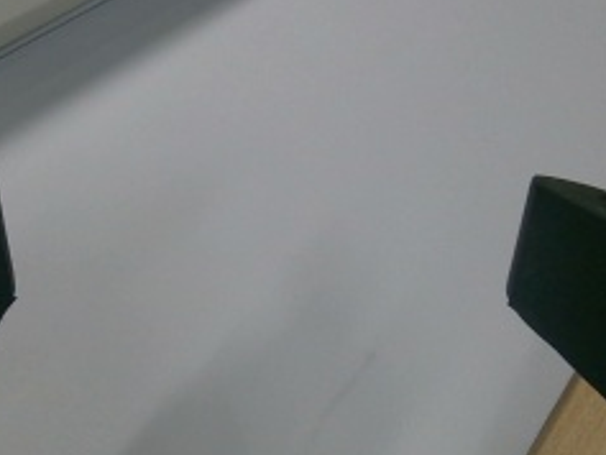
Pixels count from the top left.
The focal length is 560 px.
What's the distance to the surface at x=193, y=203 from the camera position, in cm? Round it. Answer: 19 centimetres.
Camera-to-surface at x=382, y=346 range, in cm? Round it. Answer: 17 centimetres.
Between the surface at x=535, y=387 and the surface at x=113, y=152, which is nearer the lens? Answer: The surface at x=535, y=387.
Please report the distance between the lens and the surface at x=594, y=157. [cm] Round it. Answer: 23 centimetres.
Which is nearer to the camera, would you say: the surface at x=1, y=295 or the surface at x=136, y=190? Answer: The surface at x=1, y=295.
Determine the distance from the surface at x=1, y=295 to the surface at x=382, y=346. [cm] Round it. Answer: 11 centimetres.
